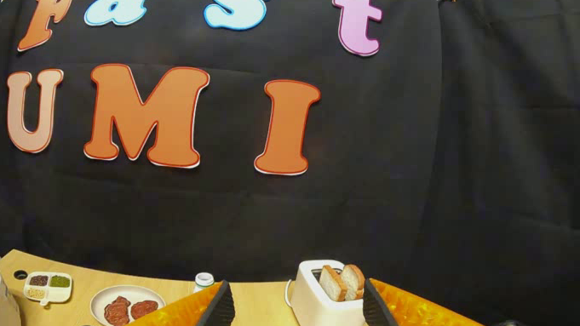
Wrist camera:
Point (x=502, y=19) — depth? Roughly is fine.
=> 62 cm
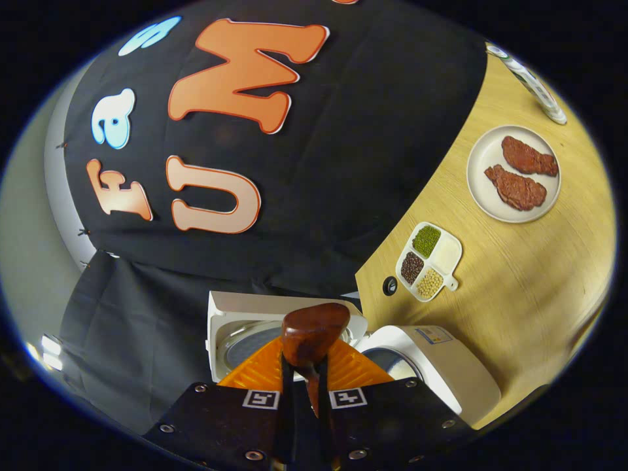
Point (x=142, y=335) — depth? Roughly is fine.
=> 51 cm
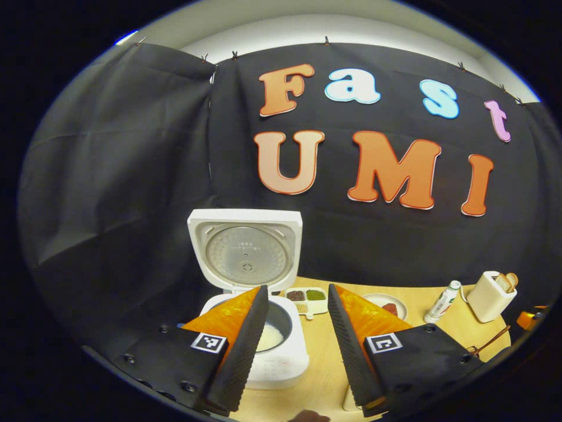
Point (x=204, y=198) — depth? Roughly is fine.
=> 97 cm
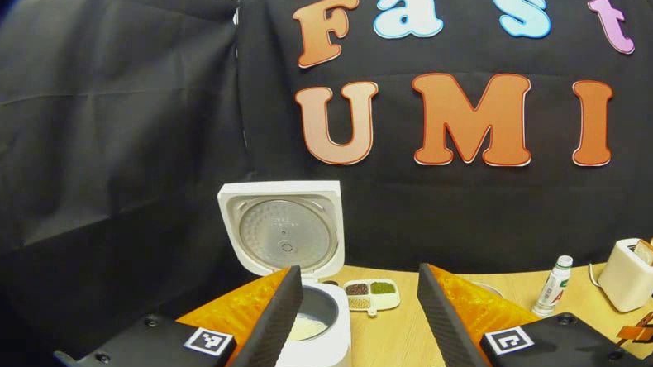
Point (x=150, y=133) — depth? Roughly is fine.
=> 69 cm
